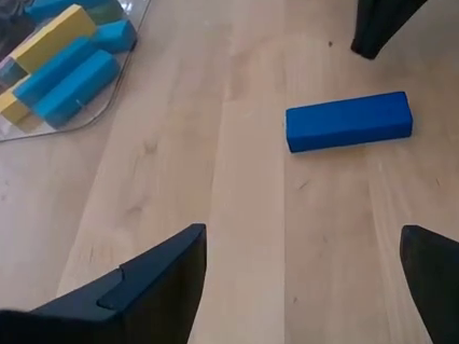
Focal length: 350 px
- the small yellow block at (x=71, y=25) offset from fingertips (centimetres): left by 19, then up by 8, then forward by 23
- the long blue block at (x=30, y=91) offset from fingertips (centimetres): left by 21, then up by 3, then forward by 20
